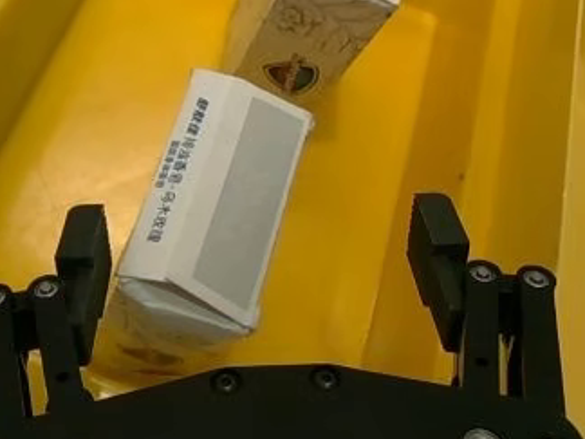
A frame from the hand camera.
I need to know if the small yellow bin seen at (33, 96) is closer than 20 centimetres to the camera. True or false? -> false
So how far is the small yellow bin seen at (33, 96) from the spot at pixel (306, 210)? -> 11.7 centimetres
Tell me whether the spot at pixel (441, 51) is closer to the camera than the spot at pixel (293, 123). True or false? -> false
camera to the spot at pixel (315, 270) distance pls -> 27.9 centimetres
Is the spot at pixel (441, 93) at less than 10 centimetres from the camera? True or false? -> false
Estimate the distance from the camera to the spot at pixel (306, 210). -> 28.6 centimetres
